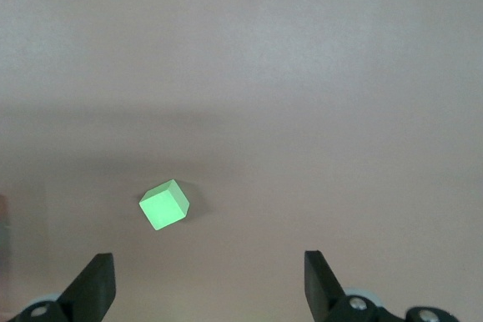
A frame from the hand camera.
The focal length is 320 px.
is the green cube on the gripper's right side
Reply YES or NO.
NO

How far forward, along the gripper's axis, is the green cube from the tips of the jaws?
around 38.9 centimeters

